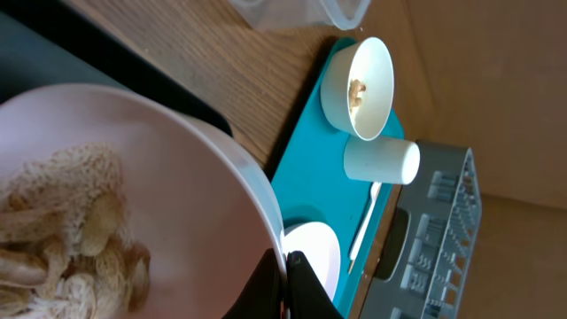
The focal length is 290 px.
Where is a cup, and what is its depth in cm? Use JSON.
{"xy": [383, 159], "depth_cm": 38.3}
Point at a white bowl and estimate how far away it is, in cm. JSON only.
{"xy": [365, 58], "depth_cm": 37.5}
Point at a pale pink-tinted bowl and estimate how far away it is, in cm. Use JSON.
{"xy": [207, 225], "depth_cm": 11.8}
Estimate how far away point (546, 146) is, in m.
0.668
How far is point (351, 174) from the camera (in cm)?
42.2
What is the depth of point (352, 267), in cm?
48.6
